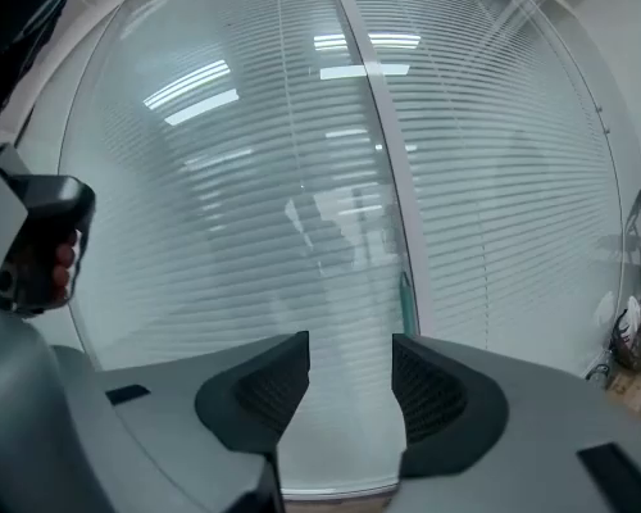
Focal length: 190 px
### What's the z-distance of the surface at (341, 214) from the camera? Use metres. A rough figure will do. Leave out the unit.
0.31

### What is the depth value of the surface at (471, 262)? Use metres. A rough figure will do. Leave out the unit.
0.29

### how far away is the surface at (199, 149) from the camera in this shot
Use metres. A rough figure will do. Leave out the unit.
0.31

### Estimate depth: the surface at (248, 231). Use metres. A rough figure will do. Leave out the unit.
0.33

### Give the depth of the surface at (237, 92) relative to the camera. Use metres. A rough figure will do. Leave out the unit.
0.29

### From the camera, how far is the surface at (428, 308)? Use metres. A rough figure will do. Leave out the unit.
0.31

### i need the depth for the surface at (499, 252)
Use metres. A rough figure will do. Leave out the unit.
0.28

